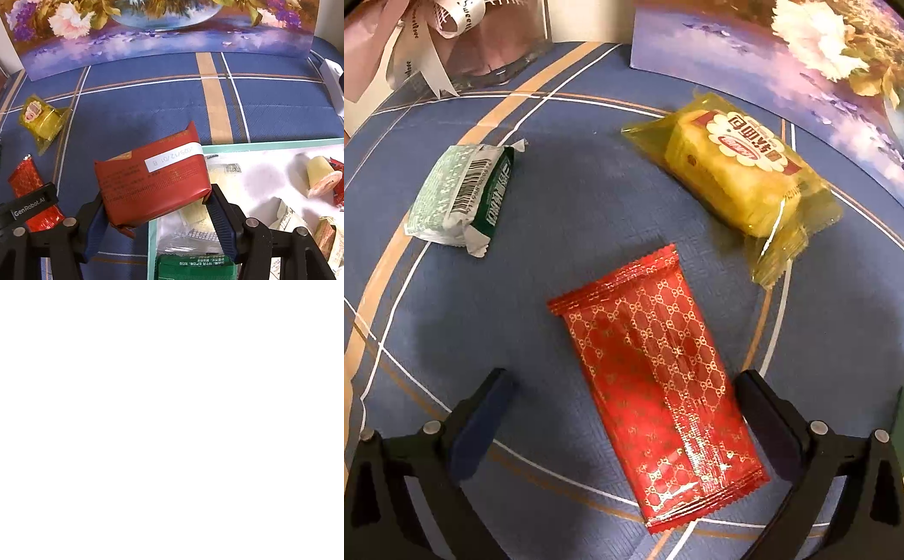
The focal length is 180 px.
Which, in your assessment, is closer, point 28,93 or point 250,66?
point 250,66

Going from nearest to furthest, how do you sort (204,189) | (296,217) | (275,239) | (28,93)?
1. (275,239)
2. (204,189)
3. (296,217)
4. (28,93)

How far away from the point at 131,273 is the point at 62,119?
206 mm

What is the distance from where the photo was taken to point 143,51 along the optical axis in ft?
0.92

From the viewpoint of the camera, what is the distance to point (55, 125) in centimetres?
20.9

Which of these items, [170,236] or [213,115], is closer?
[170,236]

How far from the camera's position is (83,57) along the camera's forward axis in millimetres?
281

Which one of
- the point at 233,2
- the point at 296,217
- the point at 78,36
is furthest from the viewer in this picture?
the point at 78,36

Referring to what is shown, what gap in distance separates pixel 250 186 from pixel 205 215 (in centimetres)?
7.5

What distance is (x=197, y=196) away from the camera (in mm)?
97

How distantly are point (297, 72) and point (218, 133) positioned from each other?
0.687 ft

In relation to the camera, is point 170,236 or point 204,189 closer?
point 204,189

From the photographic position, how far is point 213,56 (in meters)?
0.28

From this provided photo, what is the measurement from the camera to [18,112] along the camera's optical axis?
10.46 inches

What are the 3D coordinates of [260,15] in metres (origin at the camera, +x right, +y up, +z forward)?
(0.150, 0.200, 0.221)

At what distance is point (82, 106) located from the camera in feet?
0.82

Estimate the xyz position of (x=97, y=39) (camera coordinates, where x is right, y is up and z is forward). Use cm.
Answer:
(-12.3, 17.0, 25.6)

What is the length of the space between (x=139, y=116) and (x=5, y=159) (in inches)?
10.10

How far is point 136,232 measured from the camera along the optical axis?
0.17 m

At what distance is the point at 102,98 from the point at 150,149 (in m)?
0.19

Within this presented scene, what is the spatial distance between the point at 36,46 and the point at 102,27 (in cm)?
14.6

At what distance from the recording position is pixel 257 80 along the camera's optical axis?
9.80 inches

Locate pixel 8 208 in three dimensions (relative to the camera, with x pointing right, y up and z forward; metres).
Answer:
(-0.130, -0.057, 0.094)
